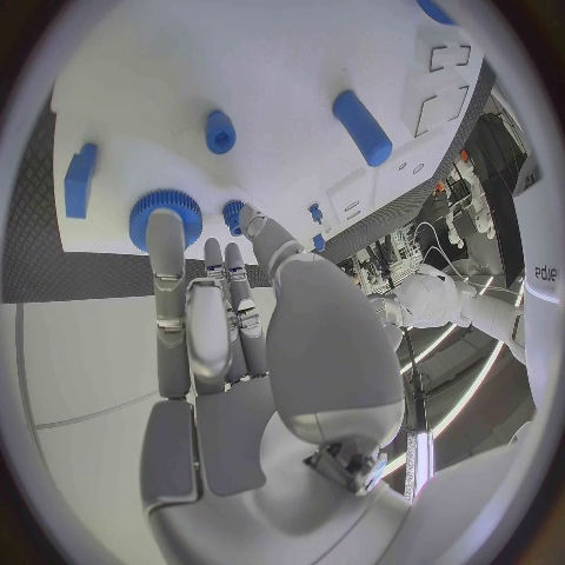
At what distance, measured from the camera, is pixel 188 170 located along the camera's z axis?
0.087 meters

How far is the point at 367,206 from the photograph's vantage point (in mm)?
246

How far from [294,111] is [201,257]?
188 mm

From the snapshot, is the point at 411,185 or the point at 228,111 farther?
the point at 411,185

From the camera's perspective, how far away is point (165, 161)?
0.238 feet

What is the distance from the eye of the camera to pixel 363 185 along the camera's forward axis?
18.2cm

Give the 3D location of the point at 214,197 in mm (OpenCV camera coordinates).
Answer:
(-53, -58, 122)

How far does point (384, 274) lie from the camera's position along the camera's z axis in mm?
707

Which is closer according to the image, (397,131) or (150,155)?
(150,155)

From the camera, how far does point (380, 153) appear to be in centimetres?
6.5

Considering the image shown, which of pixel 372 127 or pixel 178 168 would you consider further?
pixel 178 168

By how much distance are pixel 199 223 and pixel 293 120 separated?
0.319 ft

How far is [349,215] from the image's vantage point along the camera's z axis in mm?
251

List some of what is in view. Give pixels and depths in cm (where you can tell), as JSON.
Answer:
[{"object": "blue block", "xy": [80, 177]}, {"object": "blue cylinder", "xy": [361, 127], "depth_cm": 6.4}, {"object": "small blue peg", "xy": [220, 130], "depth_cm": 5.4}, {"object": "blue toothed gear", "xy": [151, 210]}]

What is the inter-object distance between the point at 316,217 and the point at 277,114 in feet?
0.443

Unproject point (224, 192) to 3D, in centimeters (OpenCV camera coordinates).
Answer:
(-4.5, -6.1, 12.2)

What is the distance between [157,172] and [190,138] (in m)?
0.030

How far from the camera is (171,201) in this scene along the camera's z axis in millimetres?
93
